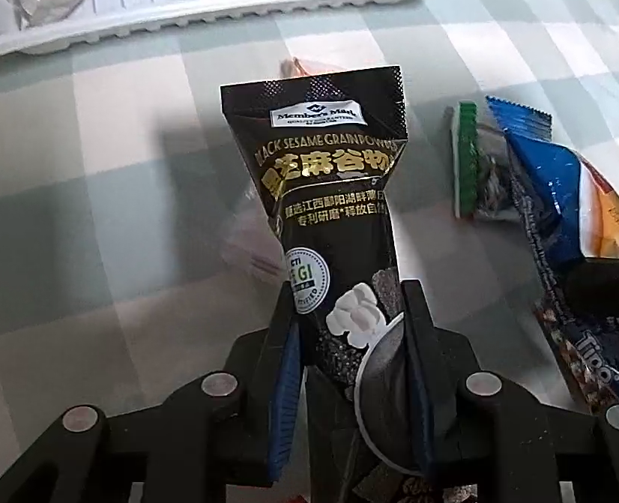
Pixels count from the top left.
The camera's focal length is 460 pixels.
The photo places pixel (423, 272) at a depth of 7.8 in.
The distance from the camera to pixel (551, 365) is 7.9 in.
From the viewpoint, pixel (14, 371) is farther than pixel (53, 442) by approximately 3.0 in.
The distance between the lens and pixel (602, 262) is 5.0 in.
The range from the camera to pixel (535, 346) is 7.9 in.
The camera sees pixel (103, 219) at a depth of 6.7 in.
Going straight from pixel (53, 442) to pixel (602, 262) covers 6.0 in.
